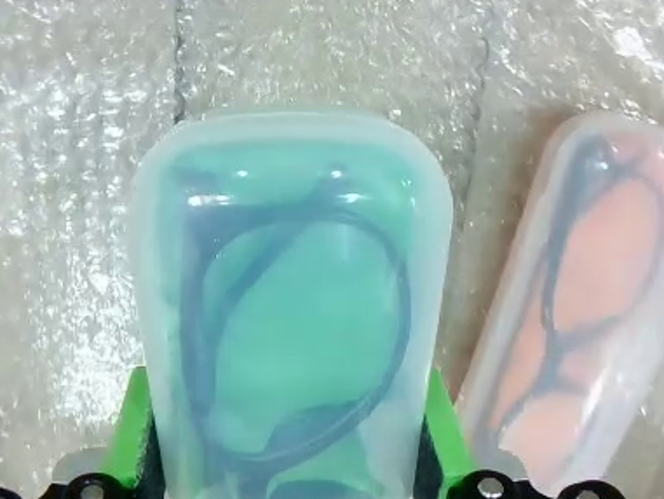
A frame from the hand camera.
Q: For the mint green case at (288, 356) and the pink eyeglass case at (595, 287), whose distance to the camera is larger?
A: The pink eyeglass case
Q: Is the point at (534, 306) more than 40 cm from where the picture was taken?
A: No
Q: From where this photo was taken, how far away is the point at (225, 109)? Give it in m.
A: About 0.181 m
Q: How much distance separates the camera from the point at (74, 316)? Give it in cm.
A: About 20.9 cm
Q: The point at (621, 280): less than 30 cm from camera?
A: Yes
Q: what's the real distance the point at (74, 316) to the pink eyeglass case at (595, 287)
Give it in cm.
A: About 17.5 cm
